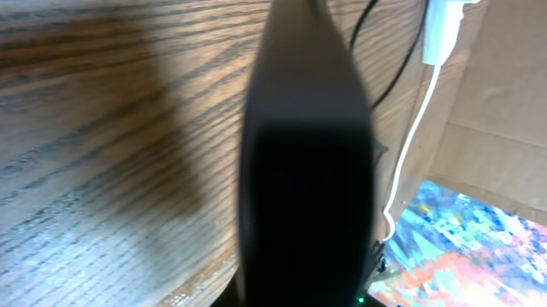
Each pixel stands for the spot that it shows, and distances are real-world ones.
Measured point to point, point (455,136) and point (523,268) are forty-seven centimetres apart.
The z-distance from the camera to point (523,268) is eighty-six centimetres.
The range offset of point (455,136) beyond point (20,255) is seventy-two centimetres.
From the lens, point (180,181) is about fifteen centimetres away.
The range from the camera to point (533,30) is sixty-one centimetres.
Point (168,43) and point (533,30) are eighty-three centimetres apart.
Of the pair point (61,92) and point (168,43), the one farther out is point (168,43).
